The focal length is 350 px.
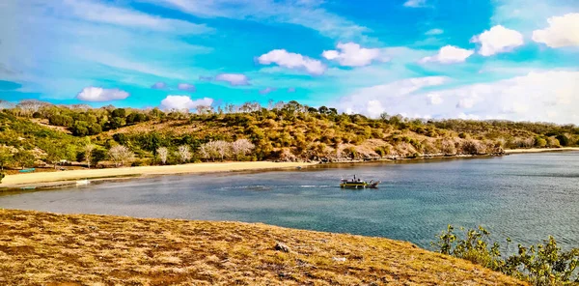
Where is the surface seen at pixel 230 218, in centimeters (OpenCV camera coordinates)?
(-651, 832, 3838)

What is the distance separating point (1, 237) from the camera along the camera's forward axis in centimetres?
1722

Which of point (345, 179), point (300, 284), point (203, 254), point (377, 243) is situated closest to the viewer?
point (300, 284)

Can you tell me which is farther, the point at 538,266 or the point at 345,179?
the point at 345,179

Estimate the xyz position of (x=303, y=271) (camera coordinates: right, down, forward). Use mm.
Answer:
(656, 6040, 16391)

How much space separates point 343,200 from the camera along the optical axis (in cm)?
5097

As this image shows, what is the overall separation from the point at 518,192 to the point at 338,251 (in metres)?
46.4

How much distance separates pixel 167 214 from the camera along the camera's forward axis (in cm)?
4162

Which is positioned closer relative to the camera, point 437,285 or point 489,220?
point 437,285

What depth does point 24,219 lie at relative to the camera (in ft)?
71.2

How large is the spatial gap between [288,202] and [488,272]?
33.5 metres

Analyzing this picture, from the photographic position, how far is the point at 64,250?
16.5 meters

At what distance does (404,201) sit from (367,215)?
11.7 meters

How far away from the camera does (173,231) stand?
2347 centimetres

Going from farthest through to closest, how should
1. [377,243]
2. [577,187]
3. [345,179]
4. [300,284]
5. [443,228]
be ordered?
[345,179]
[577,187]
[443,228]
[377,243]
[300,284]

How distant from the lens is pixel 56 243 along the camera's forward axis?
57.8ft

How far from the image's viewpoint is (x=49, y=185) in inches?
2758

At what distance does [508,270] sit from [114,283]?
19.2 m

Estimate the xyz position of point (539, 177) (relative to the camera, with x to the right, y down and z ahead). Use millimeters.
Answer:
(52203, 7141, 72875)

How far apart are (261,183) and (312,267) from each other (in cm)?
5815

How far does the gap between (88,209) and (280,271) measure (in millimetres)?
38649

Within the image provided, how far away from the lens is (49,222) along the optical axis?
869 inches

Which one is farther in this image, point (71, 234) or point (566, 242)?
point (566, 242)
